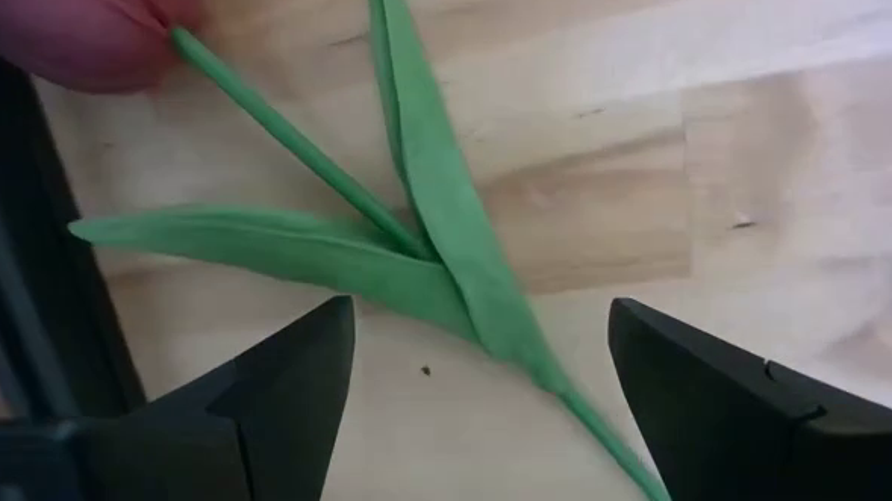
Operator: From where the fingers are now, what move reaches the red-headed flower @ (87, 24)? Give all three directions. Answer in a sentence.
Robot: Travel 73 mm to the left, 61 mm up and 3 mm back.
